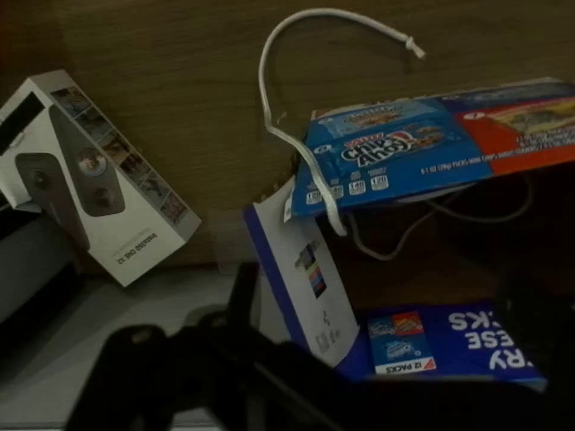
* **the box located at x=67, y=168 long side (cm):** 22.8
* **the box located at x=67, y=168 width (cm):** 12.2
